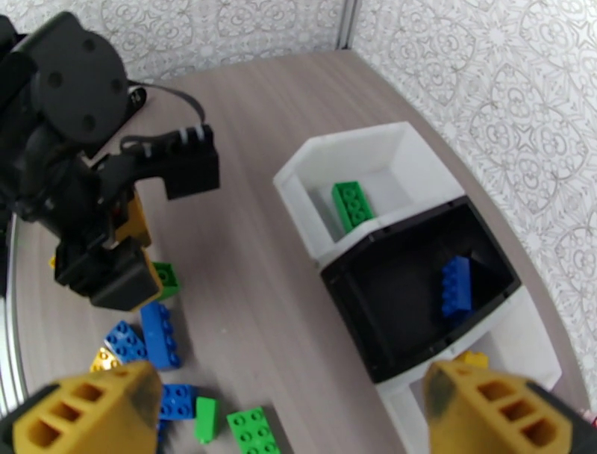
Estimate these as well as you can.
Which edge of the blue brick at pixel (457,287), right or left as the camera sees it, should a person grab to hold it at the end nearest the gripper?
left
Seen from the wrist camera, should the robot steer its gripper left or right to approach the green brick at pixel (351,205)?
right
